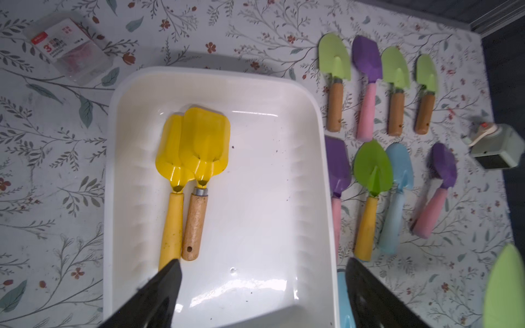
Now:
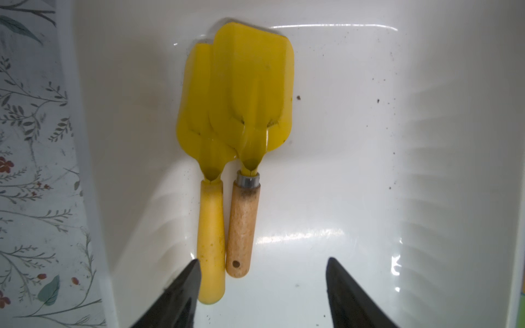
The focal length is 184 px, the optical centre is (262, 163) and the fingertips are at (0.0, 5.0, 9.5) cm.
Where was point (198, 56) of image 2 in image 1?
[174, 121]
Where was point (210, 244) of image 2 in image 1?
[172, 234]
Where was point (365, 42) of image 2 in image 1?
[268, 122]
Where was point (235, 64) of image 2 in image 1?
[196, 127]
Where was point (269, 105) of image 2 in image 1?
[215, 150]
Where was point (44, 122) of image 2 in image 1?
[49, 153]
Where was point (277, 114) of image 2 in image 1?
[219, 154]
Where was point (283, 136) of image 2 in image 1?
[223, 167]
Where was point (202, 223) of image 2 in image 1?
[168, 220]
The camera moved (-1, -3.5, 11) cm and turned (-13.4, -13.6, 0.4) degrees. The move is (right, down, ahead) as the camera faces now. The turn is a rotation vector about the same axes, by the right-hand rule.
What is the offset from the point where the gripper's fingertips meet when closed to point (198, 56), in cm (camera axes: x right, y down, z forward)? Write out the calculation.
Same point in image 1: (174, 121)
Lens distortion: small, but non-square pixels can throw off triangulation
Depth: about 13.7 cm
Right of the camera: about -4.7 cm
Down from the camera: about -7.4 cm
From the fingertips = (right, down, depth) - fingertips = (-4.7, -7.4, 13.7) - (0.0, 5.0, 9.5) = (-4.7, -12.4, 4.2) cm
Is that point where the fingertips would close? no
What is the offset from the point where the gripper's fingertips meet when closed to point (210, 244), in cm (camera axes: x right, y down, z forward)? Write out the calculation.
Same point in image 1: (172, 234)
Lens distortion: small
Corrected for the turn = (172, 234) rotated by (13.4, 13.6, -0.4) degrees = (225, 185)
Shift in y = 185 - 244 = -59 px
Pixels from centre = 185 - 163 = 22 px
Depth = (focal length * move down - pixels from centre * move ahead) / shift = (184 * (-3.5) - 22 * 11) / (-59) = (-644 - 242) / (-59) = -886 / (-59) = 15.0 cm
Right of the camera: about -4.3 cm
Down from the camera: about 6.2 cm
From the fingertips = (right, down, depth) - fingertips = (-4.3, 6.2, 15.0) - (0.0, 5.0, 9.5) = (-4.3, 1.2, 5.5) cm
Is that point where the fingertips would close? no
